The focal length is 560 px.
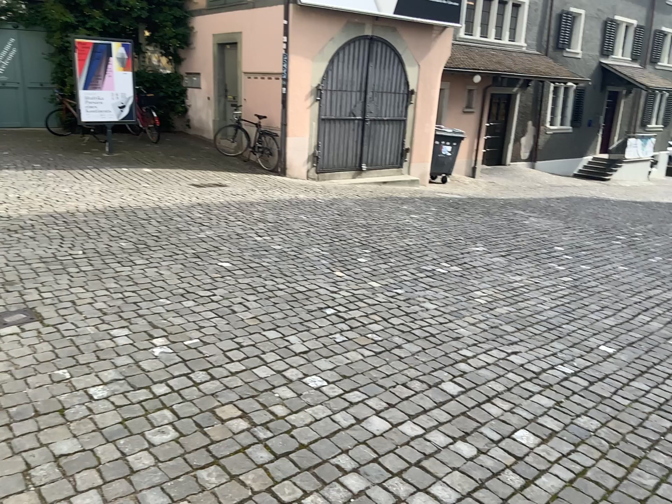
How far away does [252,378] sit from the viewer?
9.13 ft

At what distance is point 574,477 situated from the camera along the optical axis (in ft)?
7.48

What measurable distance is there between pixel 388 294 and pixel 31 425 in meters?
2.66

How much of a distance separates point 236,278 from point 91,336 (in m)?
1.36

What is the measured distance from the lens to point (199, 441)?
7.38 ft

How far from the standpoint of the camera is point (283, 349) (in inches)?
124

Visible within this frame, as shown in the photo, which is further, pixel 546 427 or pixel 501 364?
pixel 501 364

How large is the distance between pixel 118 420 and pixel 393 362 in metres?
1.47

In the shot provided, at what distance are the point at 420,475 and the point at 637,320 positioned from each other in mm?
3017

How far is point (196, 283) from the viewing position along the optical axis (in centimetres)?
407

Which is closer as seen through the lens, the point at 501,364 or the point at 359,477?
the point at 359,477

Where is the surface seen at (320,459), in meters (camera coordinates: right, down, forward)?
(-0.04, 0.82, 2.23)

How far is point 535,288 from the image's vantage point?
4922 millimetres

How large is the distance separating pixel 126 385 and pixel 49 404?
1.06ft

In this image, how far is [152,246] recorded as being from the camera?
4.91 meters

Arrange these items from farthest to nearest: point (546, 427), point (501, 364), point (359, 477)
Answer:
point (501, 364)
point (546, 427)
point (359, 477)

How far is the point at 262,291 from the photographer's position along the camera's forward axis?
404cm

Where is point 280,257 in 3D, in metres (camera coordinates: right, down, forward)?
(-0.44, 0.04, 4.99)

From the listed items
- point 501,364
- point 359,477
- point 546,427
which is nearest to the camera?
point 359,477

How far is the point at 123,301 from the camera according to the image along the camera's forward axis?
3.59m

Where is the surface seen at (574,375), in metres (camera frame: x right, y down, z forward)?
(1.40, 0.70, 3.20)

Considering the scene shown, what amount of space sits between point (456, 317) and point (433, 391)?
46.9 inches
